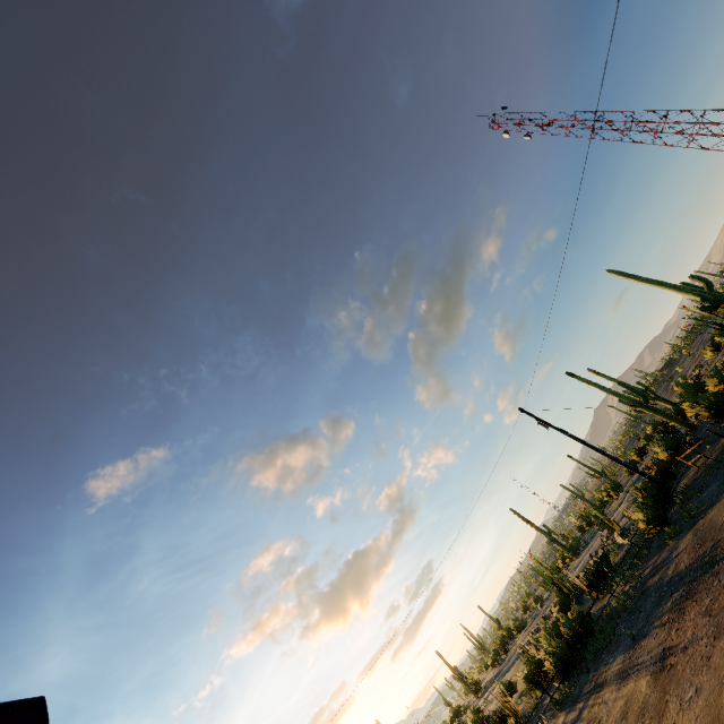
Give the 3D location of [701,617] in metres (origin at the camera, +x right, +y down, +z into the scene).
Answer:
(8.52, 6.40, 9.08)

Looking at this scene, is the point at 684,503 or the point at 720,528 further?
the point at 684,503

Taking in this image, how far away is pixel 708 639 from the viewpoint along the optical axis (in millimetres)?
8109

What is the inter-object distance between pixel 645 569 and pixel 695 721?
12.5 m

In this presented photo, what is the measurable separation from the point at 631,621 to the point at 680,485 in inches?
397

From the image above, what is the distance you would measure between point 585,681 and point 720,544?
345 inches

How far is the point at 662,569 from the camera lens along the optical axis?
14461 mm

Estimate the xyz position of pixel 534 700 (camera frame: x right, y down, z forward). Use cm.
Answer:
(951, 1867, 1995)

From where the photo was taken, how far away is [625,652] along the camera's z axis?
12.7m

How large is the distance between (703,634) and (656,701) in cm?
203

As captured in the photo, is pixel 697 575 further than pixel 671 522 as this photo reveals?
No

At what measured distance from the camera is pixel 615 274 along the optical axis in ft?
82.6

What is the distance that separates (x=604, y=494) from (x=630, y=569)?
4875cm

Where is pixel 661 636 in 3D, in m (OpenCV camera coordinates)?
(8.94, 8.20, 10.82)

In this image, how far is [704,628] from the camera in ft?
28.0

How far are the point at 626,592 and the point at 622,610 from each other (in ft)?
5.76

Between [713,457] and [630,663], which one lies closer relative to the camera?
[630,663]

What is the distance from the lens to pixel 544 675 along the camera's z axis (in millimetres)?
20719

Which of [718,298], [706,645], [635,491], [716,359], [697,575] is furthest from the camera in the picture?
[716,359]

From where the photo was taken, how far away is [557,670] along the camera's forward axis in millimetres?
16688

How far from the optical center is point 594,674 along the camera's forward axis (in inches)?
566

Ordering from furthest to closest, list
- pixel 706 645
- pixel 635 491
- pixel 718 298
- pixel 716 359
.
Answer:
1. pixel 716 359
2. pixel 718 298
3. pixel 635 491
4. pixel 706 645

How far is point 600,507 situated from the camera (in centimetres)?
6488
